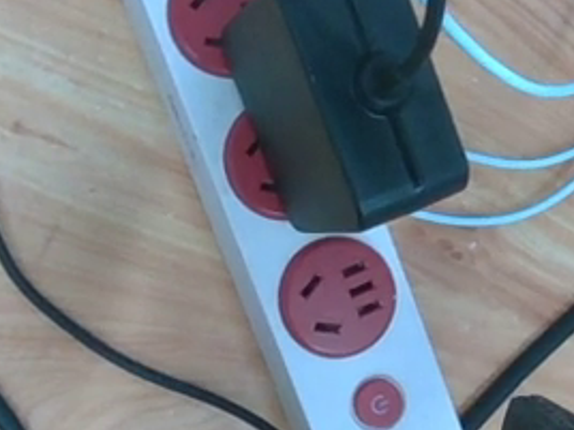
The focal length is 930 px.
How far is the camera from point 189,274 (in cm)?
29.9

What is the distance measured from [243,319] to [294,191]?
0.065 meters

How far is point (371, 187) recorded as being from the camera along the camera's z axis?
216 millimetres

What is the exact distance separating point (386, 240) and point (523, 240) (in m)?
0.067

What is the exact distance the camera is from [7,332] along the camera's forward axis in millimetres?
284

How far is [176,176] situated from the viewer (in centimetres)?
29.9

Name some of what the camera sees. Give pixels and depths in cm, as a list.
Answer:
- black plug [348, 88]: 21.5 cm
- white power strip [322, 388]: 27.9 cm

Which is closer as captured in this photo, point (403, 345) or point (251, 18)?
point (251, 18)

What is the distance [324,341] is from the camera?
27.7 centimetres

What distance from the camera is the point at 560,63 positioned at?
1.094ft

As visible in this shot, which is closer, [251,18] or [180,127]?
[251,18]

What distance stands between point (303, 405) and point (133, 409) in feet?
0.185

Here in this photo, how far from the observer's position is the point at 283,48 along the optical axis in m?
0.219

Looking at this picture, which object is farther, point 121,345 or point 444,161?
point 121,345

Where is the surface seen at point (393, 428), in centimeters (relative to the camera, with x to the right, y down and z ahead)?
(3.2, 6.6, 28.3)

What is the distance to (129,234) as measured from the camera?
0.295 m

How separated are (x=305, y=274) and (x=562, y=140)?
116mm

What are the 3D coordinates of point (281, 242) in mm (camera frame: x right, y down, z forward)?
(-2, 9, 277)
